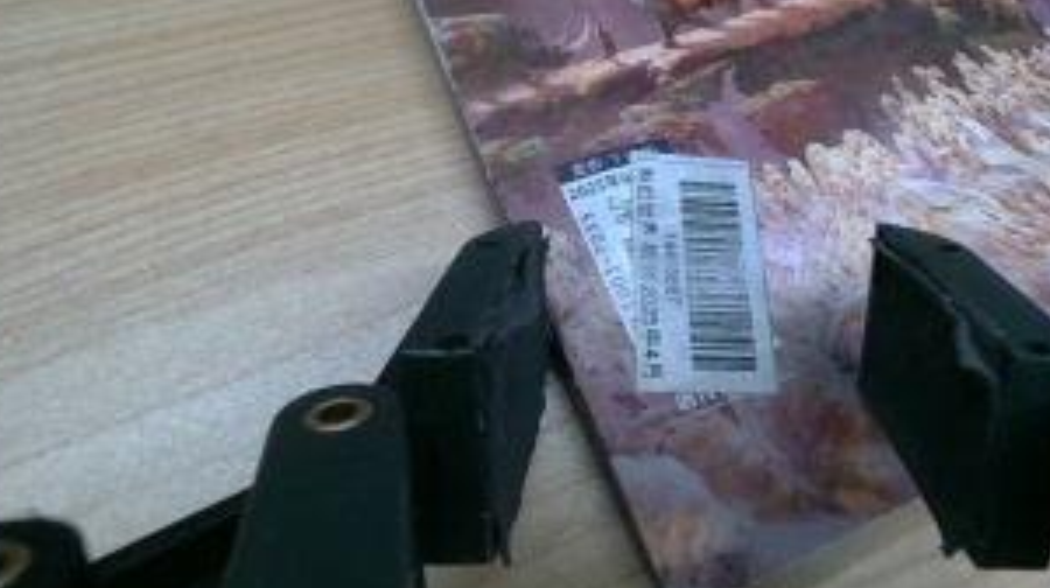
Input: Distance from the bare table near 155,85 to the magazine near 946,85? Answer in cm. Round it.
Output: 13 centimetres
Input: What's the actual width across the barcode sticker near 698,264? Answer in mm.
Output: 17 millimetres
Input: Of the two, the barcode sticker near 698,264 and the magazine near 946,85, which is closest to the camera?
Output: the barcode sticker
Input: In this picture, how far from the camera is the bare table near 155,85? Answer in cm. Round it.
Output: 12 centimetres
